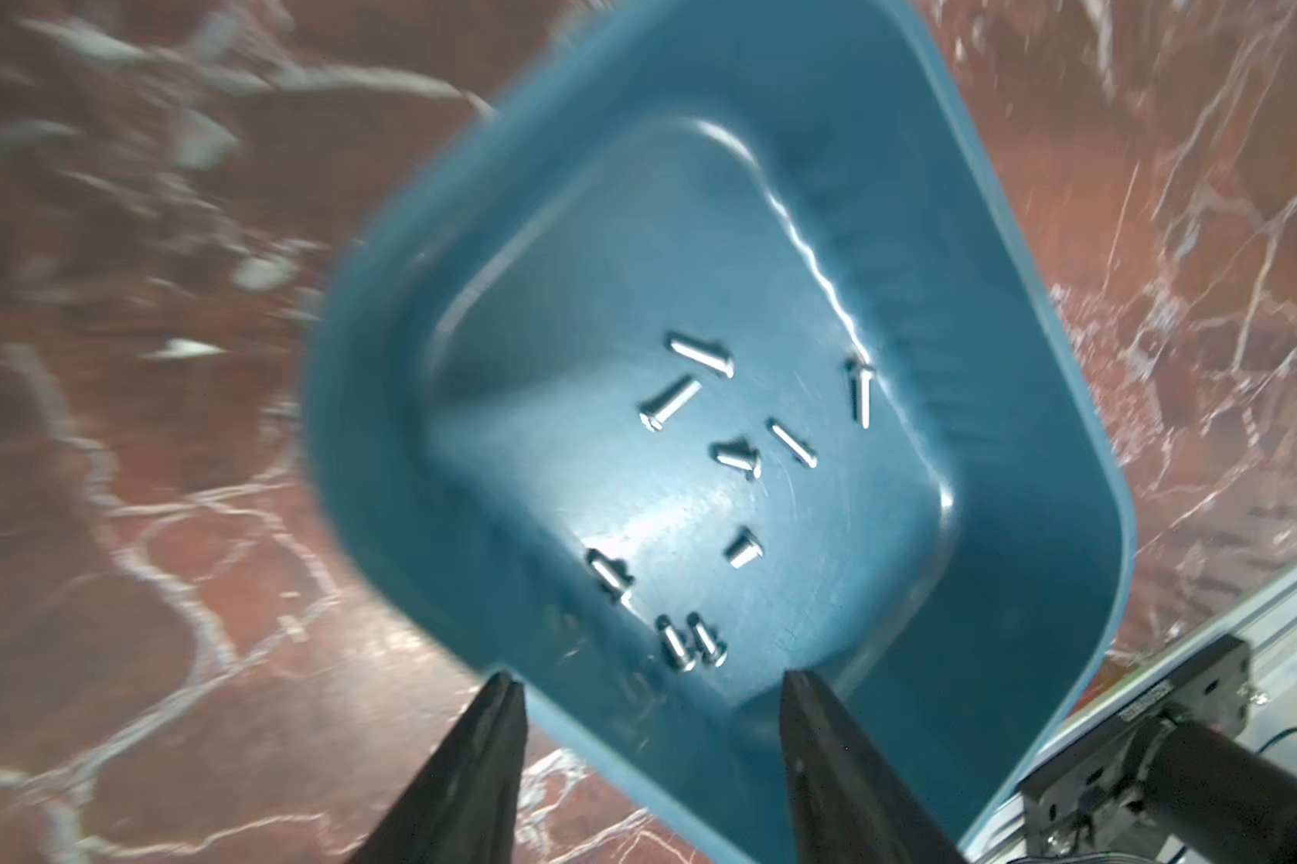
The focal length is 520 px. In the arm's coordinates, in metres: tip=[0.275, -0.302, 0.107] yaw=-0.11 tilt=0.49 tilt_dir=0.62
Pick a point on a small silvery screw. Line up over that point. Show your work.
Small silvery screw: at (681, 659)
Where the gripper would land: (559, 524)
Error right in the image ≈ 0.044 m
Error up in the image ≈ -0.055 m
Image right, in the arm's axes = (cos(yaw), sin(yaw)) = (cos(-0.11), sin(-0.11)) = (0.994, -0.110)
Image up, in the arm's axes = (-sin(yaw), cos(yaw)) = (0.110, 0.994)
Move = error right · image right + error up · image up = 0.044 · (0.994, -0.110) + (-0.055) · (0.110, 0.994) = (0.038, -0.060) m
Goal = tip + move = (0.275, -0.302) + (0.038, -0.060) = (0.313, -0.362) m
Length of the move = √(0.038² + (-0.060)²) = 0.071 m
Already lined up (within 0.02 m)? 0.071 ≥ 0.02, so no
